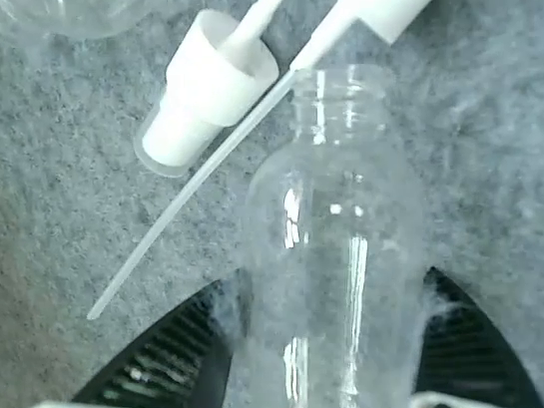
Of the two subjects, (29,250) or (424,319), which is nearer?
(424,319)

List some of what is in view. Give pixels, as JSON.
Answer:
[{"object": "uncapped bottle", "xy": [338, 197]}]

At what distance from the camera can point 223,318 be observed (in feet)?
0.36

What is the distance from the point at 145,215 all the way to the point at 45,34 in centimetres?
6.2

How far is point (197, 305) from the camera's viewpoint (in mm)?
112

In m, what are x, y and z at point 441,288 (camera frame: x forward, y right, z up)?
(0.108, 0.041, -0.020)

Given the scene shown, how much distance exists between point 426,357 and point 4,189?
15.3cm

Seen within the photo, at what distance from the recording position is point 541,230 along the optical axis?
0.10 m

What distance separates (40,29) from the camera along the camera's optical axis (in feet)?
0.44

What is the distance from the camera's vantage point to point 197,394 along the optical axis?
3.61 inches

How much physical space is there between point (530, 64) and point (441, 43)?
0.02 metres

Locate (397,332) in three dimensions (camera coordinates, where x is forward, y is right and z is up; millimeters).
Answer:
(108, 30, -31)

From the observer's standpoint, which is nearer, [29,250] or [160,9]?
[160,9]

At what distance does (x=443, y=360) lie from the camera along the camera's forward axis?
88mm

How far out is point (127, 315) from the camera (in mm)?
163

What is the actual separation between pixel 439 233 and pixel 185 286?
0.08m

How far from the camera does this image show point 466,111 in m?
0.10

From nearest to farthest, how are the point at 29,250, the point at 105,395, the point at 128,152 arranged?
1. the point at 105,395
2. the point at 128,152
3. the point at 29,250
